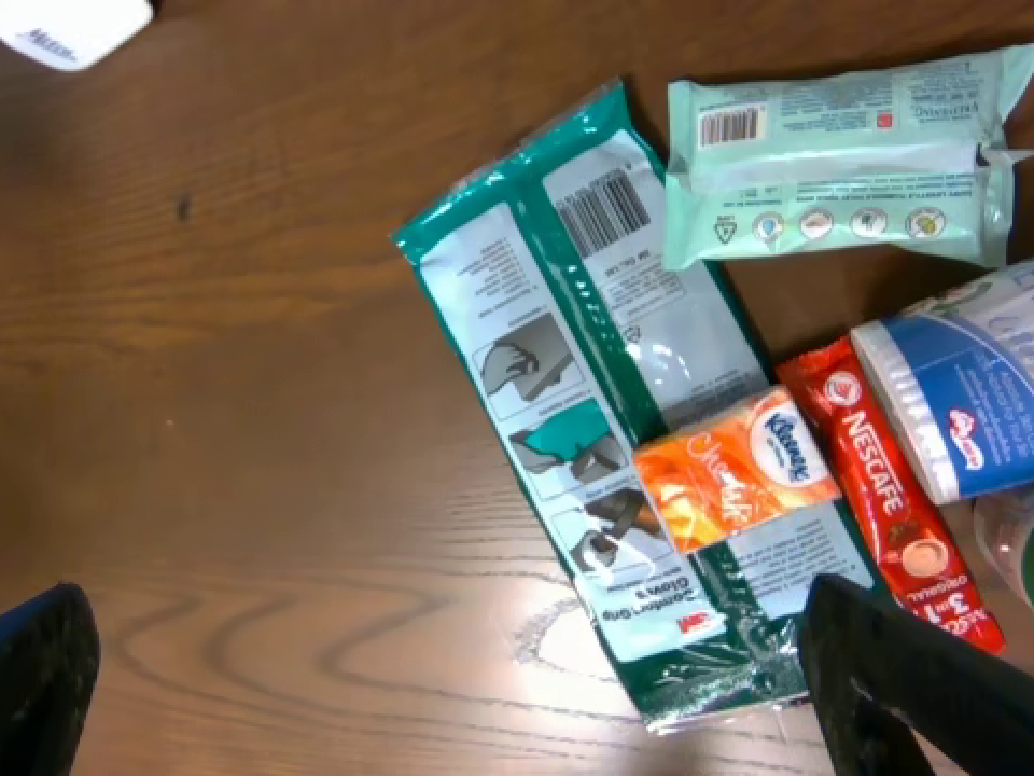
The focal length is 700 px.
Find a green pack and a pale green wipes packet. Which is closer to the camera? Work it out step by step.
Green pack: pixel (615, 410), depth ~ 34.4 cm
Pale green wipes packet: pixel (841, 173), depth ~ 28.2 cm
Compare the depths: 28.2 < 34.4
Closer: pale green wipes packet
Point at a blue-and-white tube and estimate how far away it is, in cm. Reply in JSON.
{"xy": [1013, 389], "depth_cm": 23.1}
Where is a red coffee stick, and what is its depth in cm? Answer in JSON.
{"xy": [884, 496], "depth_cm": 30.4}
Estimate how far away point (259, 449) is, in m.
0.456
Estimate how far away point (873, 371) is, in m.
0.267
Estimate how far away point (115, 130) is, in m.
0.469
